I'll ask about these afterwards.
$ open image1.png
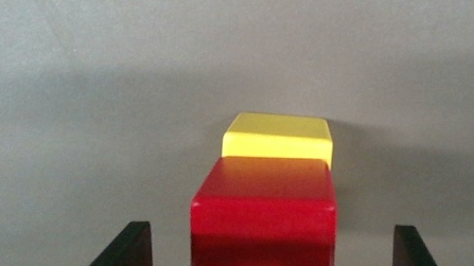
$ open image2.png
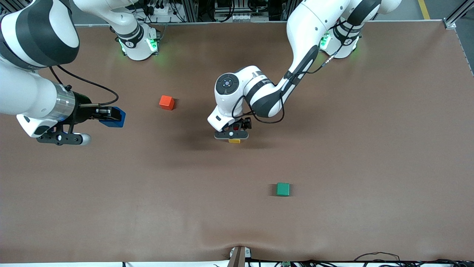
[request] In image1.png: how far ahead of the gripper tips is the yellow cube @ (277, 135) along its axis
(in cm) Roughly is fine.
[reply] 3 centimeters
